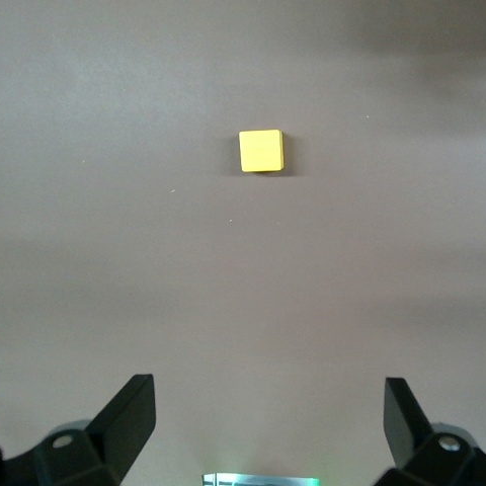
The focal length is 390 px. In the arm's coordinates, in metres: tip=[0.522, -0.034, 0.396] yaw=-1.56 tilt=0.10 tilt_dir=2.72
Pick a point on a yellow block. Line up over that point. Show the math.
Yellow block: at (261, 146)
Going straight down, the gripper lands at: (300, 230)
Offset right in the image ≈ -0.045 m
Offset up in the image ≈ 0.113 m
Image right, in the arm's axes = (cos(yaw), sin(yaw)) = (cos(-1.56), sin(-1.56)) = (0.011, -1.000)
Image up, in the arm's axes = (-sin(yaw), cos(yaw)) = (1.000, 0.011)
Move = offset right × image right + offset up × image up = -0.045 × (0.011, -1.000) + 0.113 × (1.000, 0.011) = (0.113, 0.046) m
New position = tip + move = (0.522, -0.034) + (0.113, 0.046) = (0.635, 0.012) m
Distance to move = √(0.113² + 0.046²) = 0.122 m
Lined up already (within 0.02 m)? 0.122 ≥ 0.02, so no
